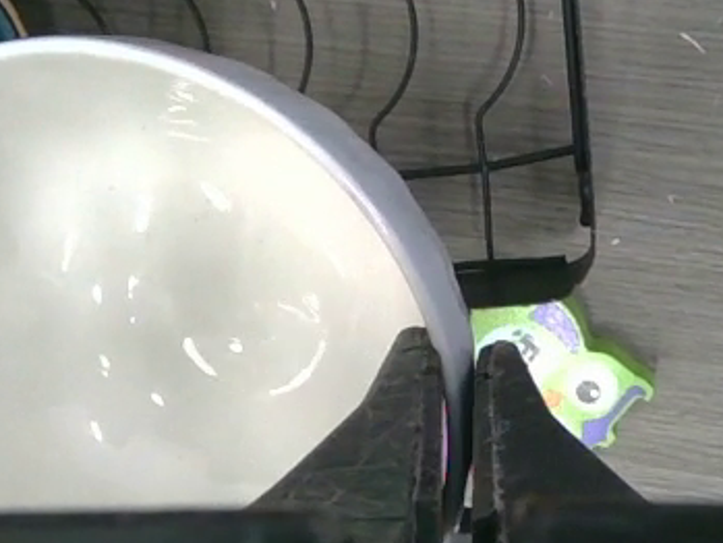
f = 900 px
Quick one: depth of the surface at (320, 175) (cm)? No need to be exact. 16 cm.
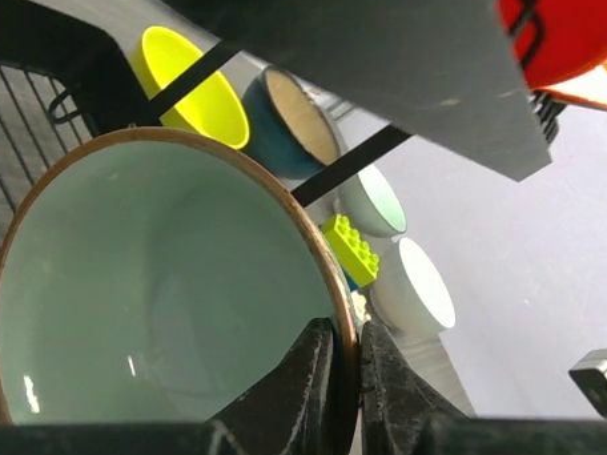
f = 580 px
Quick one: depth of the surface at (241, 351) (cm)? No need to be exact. 18 cm.
